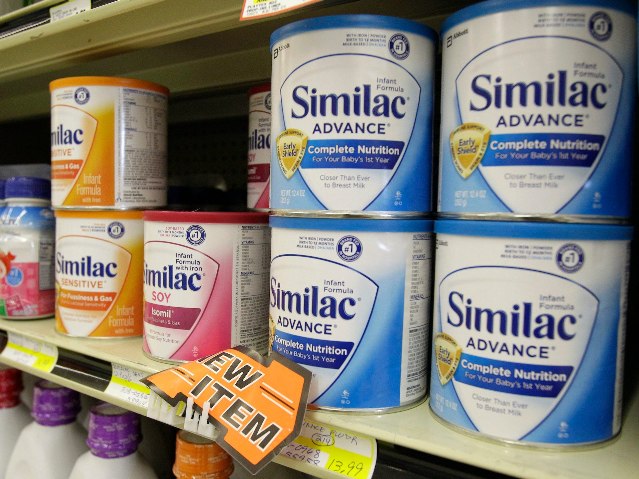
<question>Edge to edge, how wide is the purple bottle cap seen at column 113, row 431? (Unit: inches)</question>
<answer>~1.8 inches.</answer>
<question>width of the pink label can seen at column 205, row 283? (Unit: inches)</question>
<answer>~4.4 inches.</answer>
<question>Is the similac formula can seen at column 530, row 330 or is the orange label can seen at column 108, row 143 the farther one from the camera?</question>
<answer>The orange label can.</answer>
